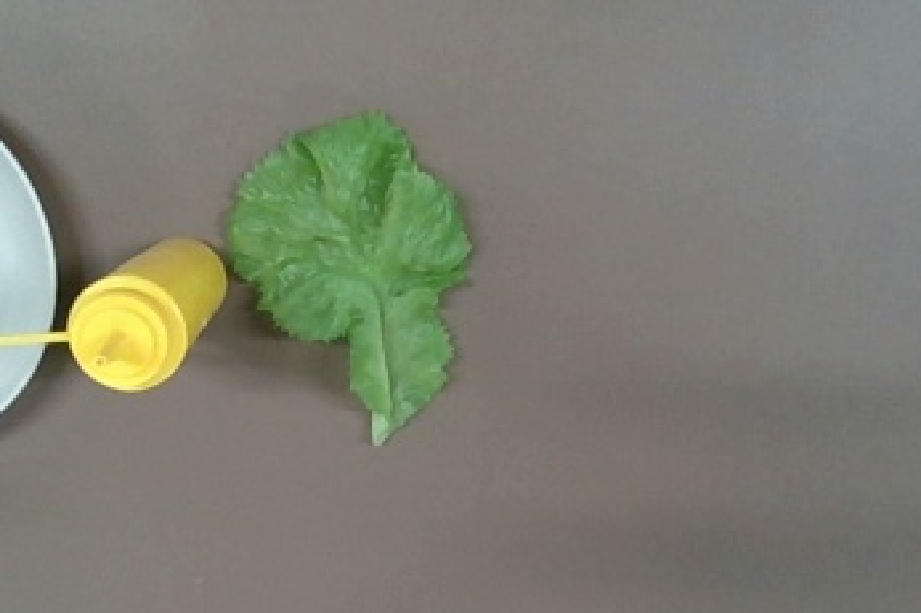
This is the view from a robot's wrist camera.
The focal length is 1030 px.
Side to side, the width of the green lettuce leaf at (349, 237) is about 0.143 meters.
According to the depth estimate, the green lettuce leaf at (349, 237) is 0.529 meters from the camera.
